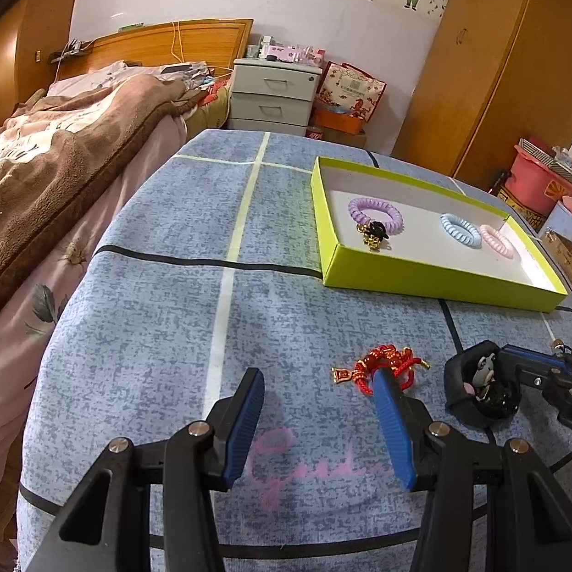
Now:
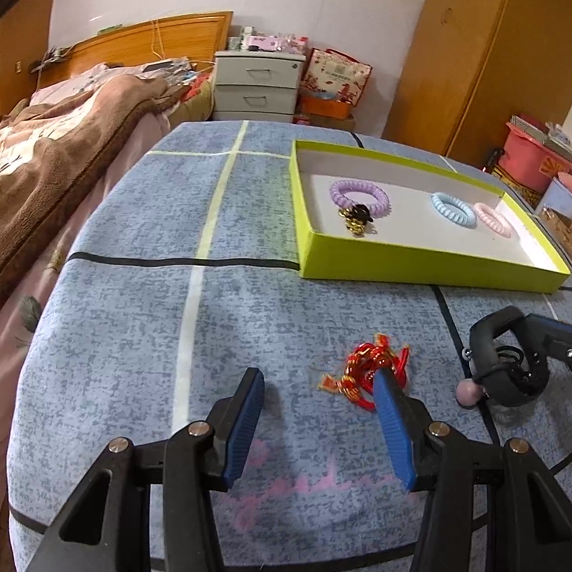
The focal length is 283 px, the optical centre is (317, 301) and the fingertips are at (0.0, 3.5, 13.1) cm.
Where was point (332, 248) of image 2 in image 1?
[353, 260]
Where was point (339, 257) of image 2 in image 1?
[358, 268]
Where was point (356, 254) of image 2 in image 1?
[373, 267]
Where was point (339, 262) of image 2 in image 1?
[359, 273]
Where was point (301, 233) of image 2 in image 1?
[325, 245]
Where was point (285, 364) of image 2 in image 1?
[309, 361]
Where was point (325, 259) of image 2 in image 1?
[347, 270]
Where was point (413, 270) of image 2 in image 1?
[424, 285]
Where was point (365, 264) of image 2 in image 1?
[381, 277]
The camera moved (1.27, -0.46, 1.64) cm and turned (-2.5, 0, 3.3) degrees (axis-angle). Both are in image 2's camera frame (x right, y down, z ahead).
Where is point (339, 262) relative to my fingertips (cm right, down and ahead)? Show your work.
Same point in image 1: (359, 273)
Lens distortion: small
With the camera's turn undone = (359, 273) rotated by (2.5, 0, -3.3) degrees = (357, 258)
Parallax in x = 357 - 339 = 18 px
Pixels from centre = 357 - 317 = 40 px
Depth = (focal length · move right - pixels from centre · move ahead) / parallax = (283 · 1.27 - 40 · 1.64) / 18 = (359.41 - 65.6) / 18 = 293.81 / 18 = 16.3 cm
Right of the camera = (x - centre x) · depth / focal length = (339 - 317) · 16.3 / 283 = 1.3 cm
Down from the camera = (y - centre y) · depth / focal length = (262 - 301) · 16.3 / 283 = -2.2 cm
Offset = (right, down, depth) - fingertips = (1.3, -2.2, 16.3) - (0.0, 3.5, 13.1) = (1.3, -5.7, 3.2) cm
Between the fingers? no
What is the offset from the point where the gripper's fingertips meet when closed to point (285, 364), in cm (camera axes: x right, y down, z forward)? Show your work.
Same point in image 1: (309, 361)
Lens distortion: small
With the camera's turn undone = (309, 361) rotated by (2.5, 0, -3.3) degrees = (312, 349)
Parallax in x = 312 - 285 = 27 px
Pixels from centre = 312 - 317 = -5 px
Depth = (focal length · move right - pixels from centre · move ahead) / parallax = (283 · 1.27 - (-5) · 1.64) / 27 = (359.41 - (-8.2)) / 27 = 367.61 / 27 = 13.6 cm
Right of the camera = (x - centre x) · depth / focal length = (285 - 317) · 13.6 / 283 = -1.5 cm
Down from the camera = (y - centre y) · depth / focal length = (364 - 301) · 13.6 / 283 = 3.0 cm
Offset = (right, down, depth) - fingertips = (-1.5, 3.0, 13.6) - (0.0, 3.5, 13.1) = (-1.5, -0.5, 0.5) cm
Between the fingers? maybe
